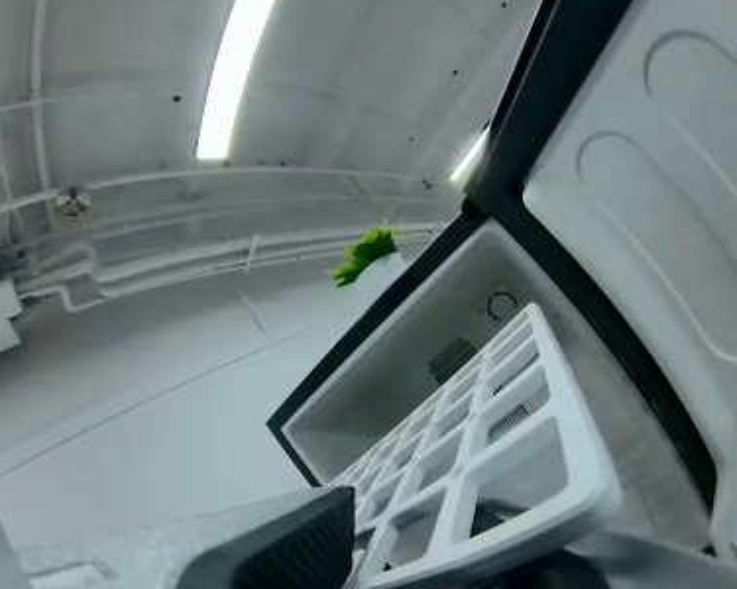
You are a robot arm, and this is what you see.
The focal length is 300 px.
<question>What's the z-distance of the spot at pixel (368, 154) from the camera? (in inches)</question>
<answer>around 148.2 inches</answer>
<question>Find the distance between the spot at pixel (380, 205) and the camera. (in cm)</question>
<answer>around 436.3 centimeters</answer>
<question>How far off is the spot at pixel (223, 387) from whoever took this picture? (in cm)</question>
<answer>around 205.1 centimeters</answer>
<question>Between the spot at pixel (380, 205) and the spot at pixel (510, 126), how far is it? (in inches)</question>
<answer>around 173.0 inches</answer>
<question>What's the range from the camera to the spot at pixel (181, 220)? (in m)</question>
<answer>around 2.264 meters</answer>
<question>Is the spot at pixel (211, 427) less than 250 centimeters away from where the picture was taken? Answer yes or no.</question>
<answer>yes</answer>
